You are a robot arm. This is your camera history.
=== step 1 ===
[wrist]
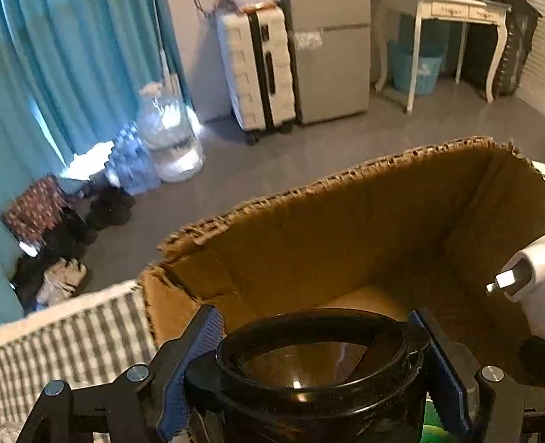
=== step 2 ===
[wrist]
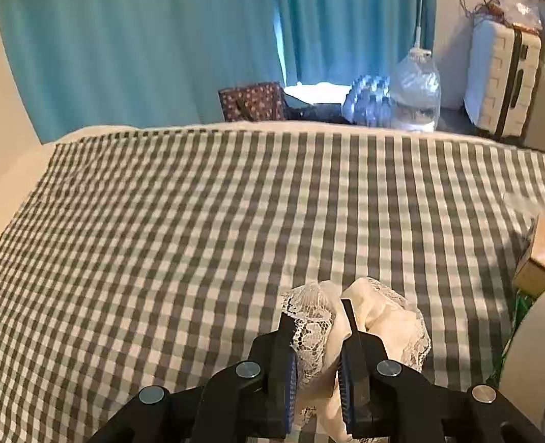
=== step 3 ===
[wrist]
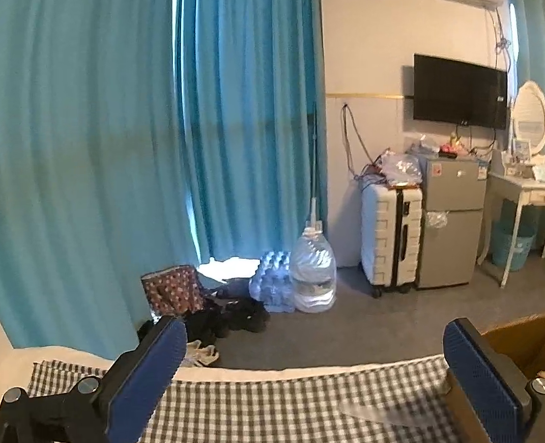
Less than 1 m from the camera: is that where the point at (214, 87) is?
No.
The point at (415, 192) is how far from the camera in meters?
Approximately 1.5 m.
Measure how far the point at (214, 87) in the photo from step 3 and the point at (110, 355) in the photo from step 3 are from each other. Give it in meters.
They're about 1.7 m apart.
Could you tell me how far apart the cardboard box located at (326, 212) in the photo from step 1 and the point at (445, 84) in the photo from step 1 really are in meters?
Estimated: 2.2 m.
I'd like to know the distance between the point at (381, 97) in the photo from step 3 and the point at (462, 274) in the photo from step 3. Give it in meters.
Roughly 1.2 m in a straight line.
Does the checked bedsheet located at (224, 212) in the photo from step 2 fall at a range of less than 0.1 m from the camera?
No.
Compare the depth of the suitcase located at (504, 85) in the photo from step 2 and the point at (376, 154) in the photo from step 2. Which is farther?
The suitcase located at (504, 85) in the photo from step 2, it's more distant.
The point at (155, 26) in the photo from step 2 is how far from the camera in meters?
The camera is 0.8 m from the point at (155, 26) in the photo from step 2.
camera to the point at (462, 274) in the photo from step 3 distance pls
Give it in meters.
About 1.7 m.
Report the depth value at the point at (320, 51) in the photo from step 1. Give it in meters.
Roughly 1.3 m from the viewpoint.
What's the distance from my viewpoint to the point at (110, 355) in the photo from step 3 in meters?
About 1.1 m from the camera.
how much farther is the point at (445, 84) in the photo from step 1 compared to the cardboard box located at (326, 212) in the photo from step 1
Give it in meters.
The point at (445, 84) in the photo from step 1 sits 1.6 m further back.
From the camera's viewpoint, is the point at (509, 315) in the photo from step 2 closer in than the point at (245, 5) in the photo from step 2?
Yes.
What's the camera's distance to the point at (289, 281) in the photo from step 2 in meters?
It's about 0.2 m away.
